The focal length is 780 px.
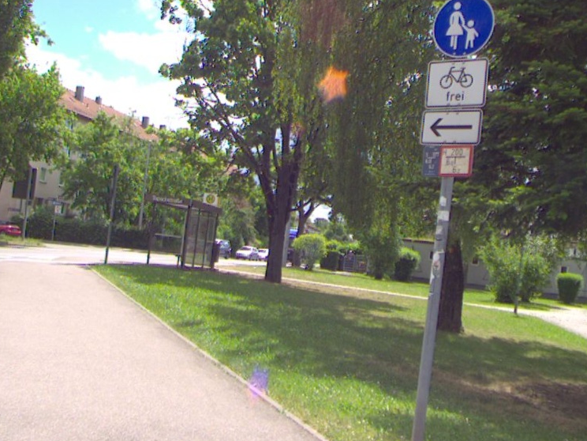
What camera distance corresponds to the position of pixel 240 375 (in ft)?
24.2

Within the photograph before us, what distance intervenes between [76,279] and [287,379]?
11.2 m

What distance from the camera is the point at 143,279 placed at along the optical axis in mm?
19942

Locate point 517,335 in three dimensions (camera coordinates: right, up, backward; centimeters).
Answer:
(579, -288, -2030)

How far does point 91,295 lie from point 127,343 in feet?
18.1

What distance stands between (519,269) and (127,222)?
43248 millimetres

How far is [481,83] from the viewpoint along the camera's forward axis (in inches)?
204

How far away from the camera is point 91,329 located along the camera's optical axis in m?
9.54

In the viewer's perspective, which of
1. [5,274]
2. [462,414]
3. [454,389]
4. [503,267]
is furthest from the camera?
[503,267]

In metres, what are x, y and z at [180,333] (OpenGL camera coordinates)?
(-1.48, -1.41, -10.04)

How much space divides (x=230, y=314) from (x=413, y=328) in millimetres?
5851

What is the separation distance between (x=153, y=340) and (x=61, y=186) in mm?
67154

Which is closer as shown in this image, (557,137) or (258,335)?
(557,137)

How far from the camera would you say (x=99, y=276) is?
19243mm

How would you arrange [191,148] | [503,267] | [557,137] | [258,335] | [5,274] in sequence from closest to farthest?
[557,137], [258,335], [5,274], [191,148], [503,267]

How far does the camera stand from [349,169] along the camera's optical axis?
17934 mm

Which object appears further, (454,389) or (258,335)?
(258,335)

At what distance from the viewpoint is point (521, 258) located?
37645 mm

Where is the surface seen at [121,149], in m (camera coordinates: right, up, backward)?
(-14.77, 5.76, -66.24)

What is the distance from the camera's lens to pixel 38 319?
9.89 meters

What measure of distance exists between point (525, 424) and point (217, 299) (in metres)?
10.8

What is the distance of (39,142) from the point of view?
44683 millimetres

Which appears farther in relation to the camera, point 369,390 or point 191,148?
point 191,148
